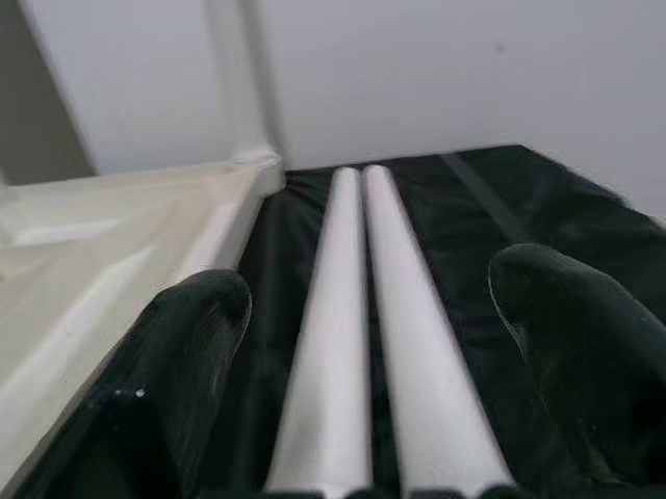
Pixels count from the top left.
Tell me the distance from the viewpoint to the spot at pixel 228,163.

Around 19.8 in.

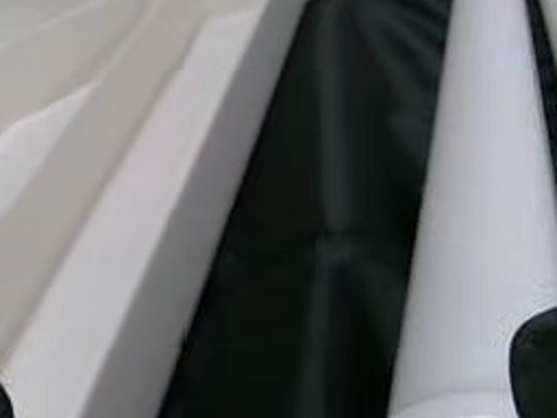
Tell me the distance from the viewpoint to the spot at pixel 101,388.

Around 6.5 in.

